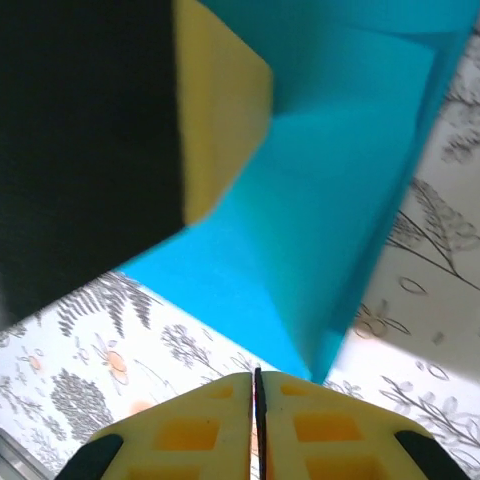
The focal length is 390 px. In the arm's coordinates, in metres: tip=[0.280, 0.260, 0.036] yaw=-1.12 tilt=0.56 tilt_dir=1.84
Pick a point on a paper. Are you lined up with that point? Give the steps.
Paper: pixel (329, 220)
Where the gripper would land: (303, 333)
Offset right in the picture ≈ 0.006 m
Offset up in the picture ≈ 0.036 m
Picture right, in the arm's axes = (cos(yaw), sin(yaw)) = (cos(-1.12), sin(-1.12)) = (0.436, -0.900)
Picture up, in the arm's axes = (-sin(yaw), cos(yaw)) = (0.900, 0.436)
Move = offset right × picture right + offset up × picture up = 0.006 × (0.436, -0.900) + 0.036 × (0.900, 0.436) = (0.035, 0.010) m
Goal = tip + move = (0.280, 0.260) + (0.035, 0.010) = (0.315, 0.270) m
Distance to move = √(0.035² + 0.010²) = 0.036 m
Lined up (within 0.02 m)? 0.036 ≥ 0.02, so no
